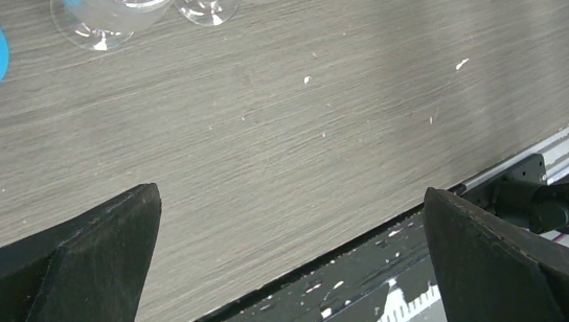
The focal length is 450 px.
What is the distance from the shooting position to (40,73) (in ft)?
1.186

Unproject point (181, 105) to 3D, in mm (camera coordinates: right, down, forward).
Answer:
(-94, -52, 416)

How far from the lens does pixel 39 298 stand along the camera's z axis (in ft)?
0.271

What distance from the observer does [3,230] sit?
14.35 inches

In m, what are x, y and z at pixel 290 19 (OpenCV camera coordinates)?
(0.006, -0.145, 0.455)

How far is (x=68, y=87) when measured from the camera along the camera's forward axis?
37.2 centimetres

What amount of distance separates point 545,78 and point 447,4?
0.227 m

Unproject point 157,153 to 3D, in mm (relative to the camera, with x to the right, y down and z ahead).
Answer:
(-114, -8, 411)

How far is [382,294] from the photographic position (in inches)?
21.64

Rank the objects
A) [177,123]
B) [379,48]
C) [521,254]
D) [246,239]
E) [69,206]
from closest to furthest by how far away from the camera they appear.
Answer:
[521,254] < [69,206] < [177,123] < [246,239] < [379,48]

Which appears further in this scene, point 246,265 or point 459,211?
point 246,265

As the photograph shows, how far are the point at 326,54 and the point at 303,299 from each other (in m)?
0.267

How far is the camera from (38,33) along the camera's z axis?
0.357m

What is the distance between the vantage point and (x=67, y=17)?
364 millimetres

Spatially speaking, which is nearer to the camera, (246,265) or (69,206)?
(69,206)

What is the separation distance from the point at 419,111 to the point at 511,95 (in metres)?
0.176

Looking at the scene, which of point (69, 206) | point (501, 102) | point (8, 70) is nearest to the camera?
point (8, 70)

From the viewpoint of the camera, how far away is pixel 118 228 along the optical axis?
0.385ft

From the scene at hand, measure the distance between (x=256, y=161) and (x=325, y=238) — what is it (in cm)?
12.4

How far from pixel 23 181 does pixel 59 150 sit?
0.117 ft

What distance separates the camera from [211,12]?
0.417m

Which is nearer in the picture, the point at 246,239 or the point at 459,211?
the point at 459,211

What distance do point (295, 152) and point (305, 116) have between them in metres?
0.039
